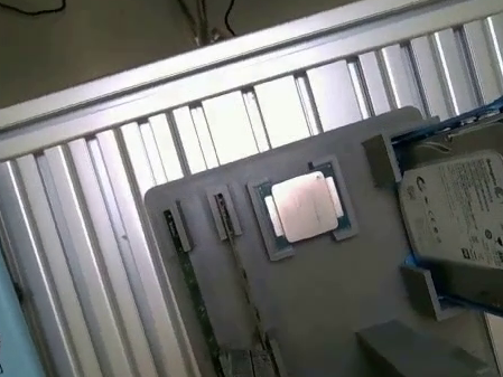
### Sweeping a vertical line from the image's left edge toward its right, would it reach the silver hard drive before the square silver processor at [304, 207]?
no

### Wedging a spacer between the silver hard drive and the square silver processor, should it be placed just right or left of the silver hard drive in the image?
left

